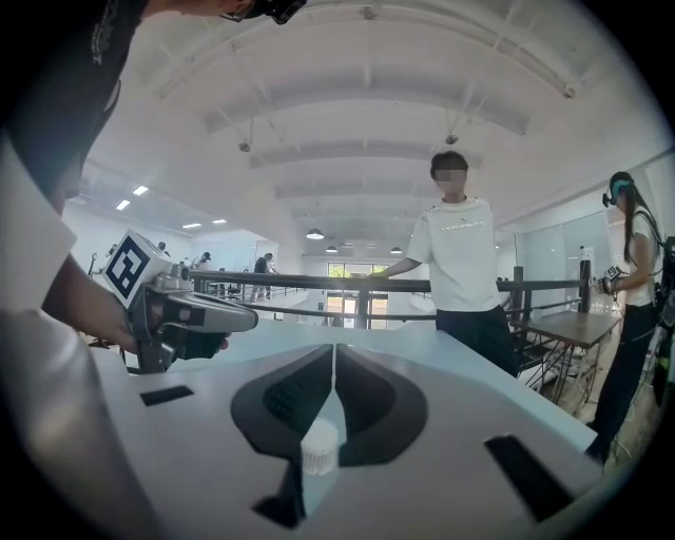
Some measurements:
- lens-to-spot at 396,319 distance (millimetres): 941
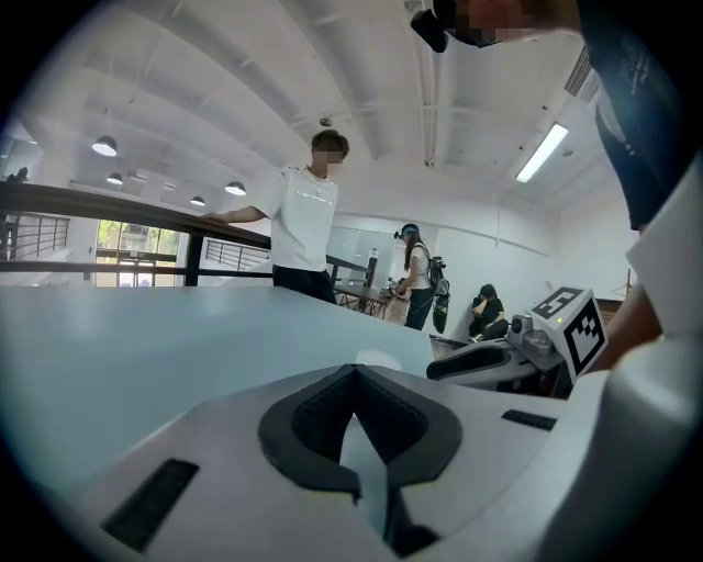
- lens-to-spot at 410,160 distance (millimetres): 2908
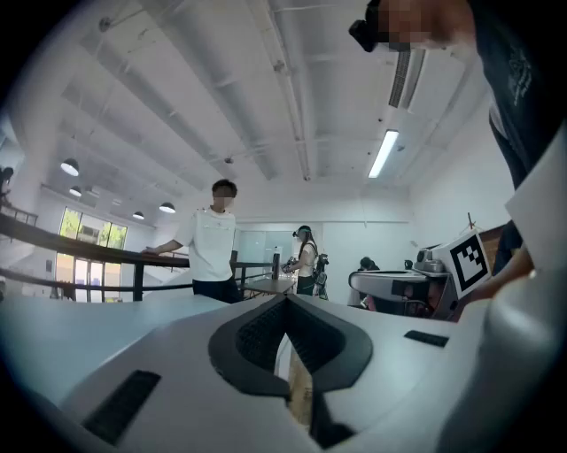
- lens-to-spot at 242,159 distance (millimetres): 3308
